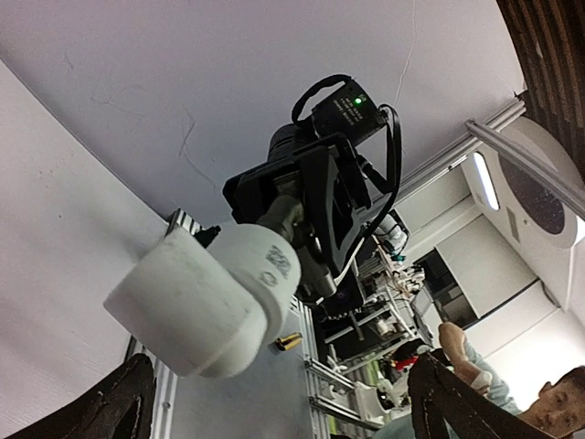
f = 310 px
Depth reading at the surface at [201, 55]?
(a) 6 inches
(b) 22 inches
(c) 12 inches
b

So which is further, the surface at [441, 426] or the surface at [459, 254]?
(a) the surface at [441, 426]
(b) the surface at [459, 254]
b

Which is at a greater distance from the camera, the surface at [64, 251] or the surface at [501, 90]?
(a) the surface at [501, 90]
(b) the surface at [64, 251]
a

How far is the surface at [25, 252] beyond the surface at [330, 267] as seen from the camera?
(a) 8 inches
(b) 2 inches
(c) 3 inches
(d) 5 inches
a

